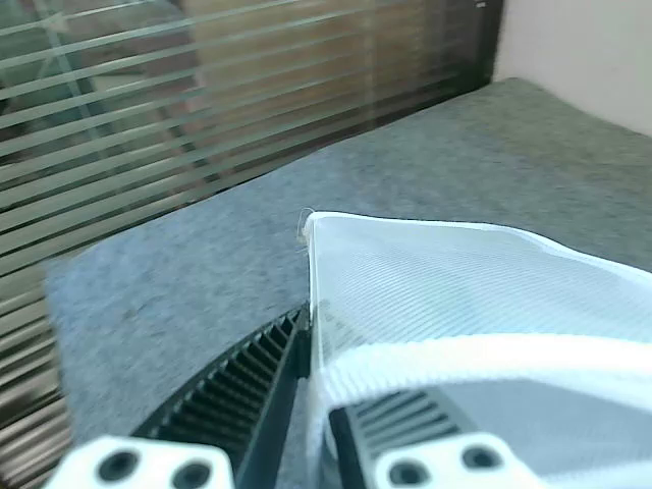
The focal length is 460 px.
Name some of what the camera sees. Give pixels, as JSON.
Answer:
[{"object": "white mesh pouch", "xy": [459, 285]}]

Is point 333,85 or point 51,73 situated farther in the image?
point 333,85

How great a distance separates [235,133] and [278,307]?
0.34 meters

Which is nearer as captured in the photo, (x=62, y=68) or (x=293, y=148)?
(x=62, y=68)

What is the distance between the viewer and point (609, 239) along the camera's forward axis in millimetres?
420

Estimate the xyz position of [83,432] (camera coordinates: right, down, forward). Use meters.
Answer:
(-0.174, 0.130, 0.326)

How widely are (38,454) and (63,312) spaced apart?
357mm

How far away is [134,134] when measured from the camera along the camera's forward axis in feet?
1.90

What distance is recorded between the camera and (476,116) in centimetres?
64.9

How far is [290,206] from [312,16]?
0.29 m

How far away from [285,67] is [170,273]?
349 millimetres

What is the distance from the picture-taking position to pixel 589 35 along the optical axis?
56.0 centimetres

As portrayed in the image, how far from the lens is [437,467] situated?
0.233 ft

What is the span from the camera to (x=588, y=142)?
564 millimetres

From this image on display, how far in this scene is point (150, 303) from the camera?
0.42 meters

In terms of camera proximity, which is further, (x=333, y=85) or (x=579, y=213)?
(x=333, y=85)

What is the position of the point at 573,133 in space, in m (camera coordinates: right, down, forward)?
(0.309, -0.145, 0.584)

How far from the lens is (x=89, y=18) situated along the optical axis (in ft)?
1.64
